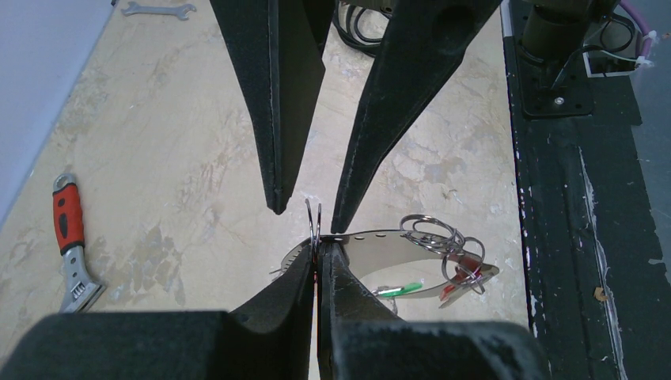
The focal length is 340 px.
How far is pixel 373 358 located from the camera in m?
0.03

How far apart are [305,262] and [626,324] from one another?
323 mm

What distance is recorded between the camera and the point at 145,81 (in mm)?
562

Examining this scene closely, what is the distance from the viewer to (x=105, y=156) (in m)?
0.51

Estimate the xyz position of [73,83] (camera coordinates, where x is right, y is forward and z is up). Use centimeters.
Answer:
(-48.1, 60.6, 19.7)

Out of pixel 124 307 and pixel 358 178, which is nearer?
pixel 358 178

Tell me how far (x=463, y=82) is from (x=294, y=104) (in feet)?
1.26

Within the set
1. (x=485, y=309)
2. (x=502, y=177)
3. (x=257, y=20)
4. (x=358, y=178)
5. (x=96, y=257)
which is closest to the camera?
(x=257, y=20)

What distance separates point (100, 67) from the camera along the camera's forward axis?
1.988ft

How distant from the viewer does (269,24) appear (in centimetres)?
7.6

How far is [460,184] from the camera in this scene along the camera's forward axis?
37.8 centimetres

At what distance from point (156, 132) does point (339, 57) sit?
296 millimetres

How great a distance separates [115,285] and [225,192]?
6.88 inches

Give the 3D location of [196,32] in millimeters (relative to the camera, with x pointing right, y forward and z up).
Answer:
(-251, 586, 278)

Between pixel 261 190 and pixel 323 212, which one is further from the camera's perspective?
pixel 261 190

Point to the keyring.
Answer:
(380, 235)

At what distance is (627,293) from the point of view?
298mm

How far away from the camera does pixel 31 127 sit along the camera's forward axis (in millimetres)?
565
